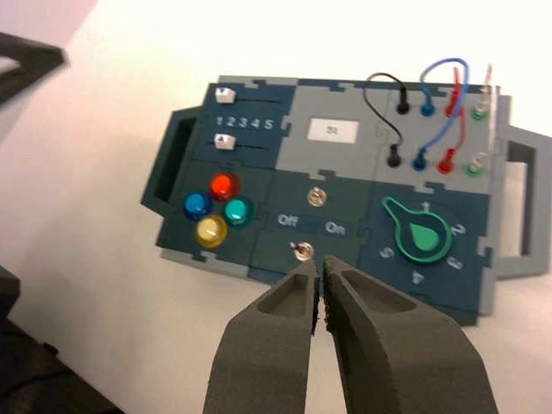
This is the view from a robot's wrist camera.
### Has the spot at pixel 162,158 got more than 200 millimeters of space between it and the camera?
yes

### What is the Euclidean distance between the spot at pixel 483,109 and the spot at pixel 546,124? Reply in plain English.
Straight line: 123 millimeters.

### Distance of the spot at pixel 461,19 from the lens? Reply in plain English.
Looks like 456 millimeters.

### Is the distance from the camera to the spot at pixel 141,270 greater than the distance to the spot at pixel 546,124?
yes

